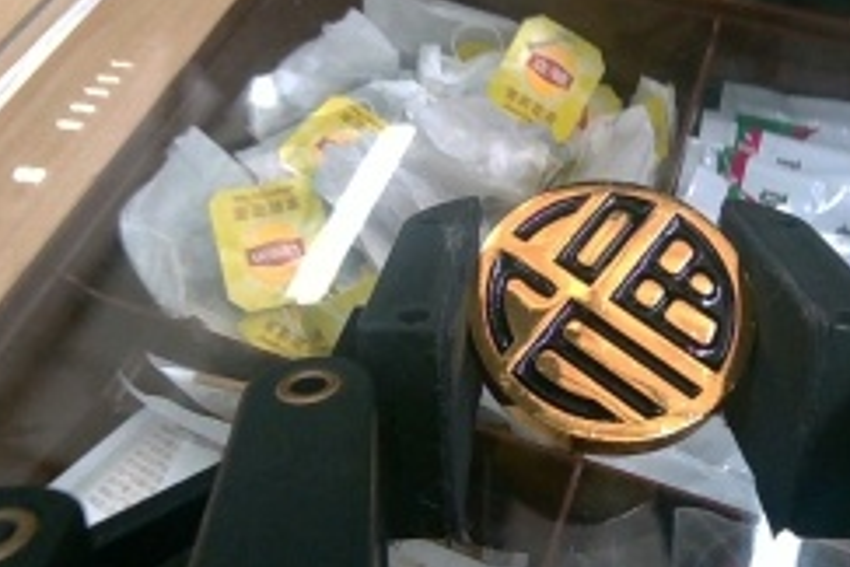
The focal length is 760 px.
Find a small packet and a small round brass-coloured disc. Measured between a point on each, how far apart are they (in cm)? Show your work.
Small packet: at (550, 71), depth: about 22.4 cm
Small round brass-coloured disc: at (613, 330), depth: about 9.3 cm
Gap across the image: about 6.0 cm
Depth gap = 22.4 - 9.3 = 13.1 cm
Straight-line distance = sqrt(gap across the image^2 + depth gap^2) = sqrt(6.0^2 + 13.1^2) = 14.4 cm
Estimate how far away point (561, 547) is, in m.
0.150
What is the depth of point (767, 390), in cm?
8.7
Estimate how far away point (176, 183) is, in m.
0.187
